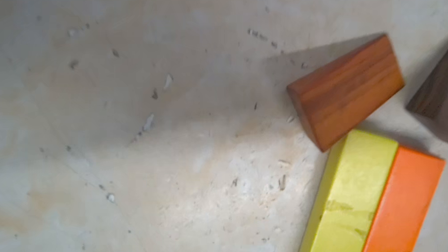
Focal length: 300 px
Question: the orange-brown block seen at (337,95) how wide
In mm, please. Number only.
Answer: 30

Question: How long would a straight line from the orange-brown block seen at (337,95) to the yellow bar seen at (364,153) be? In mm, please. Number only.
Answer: 34

